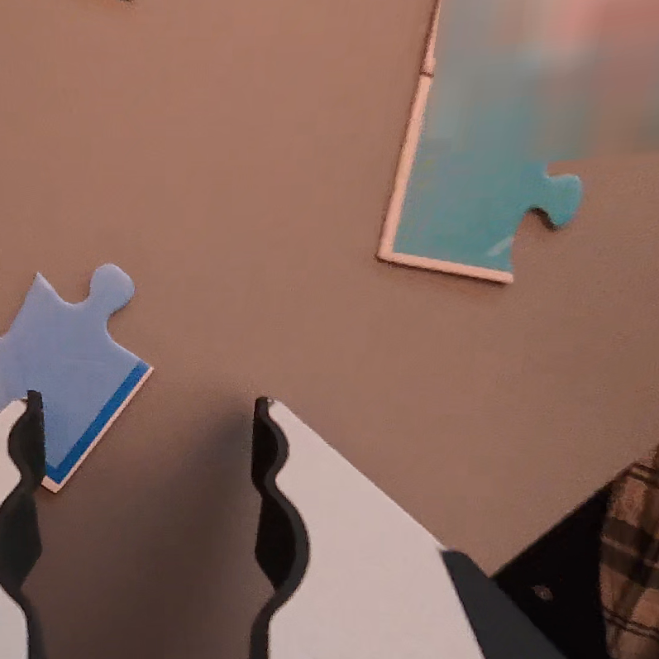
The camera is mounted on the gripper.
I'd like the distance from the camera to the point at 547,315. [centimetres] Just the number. 18.3
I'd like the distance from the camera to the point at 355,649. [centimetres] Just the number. 7.5
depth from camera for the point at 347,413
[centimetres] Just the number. 16.8
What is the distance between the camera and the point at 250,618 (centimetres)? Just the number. 16.1
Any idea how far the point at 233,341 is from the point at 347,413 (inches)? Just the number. 1.3
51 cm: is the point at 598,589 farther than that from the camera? no
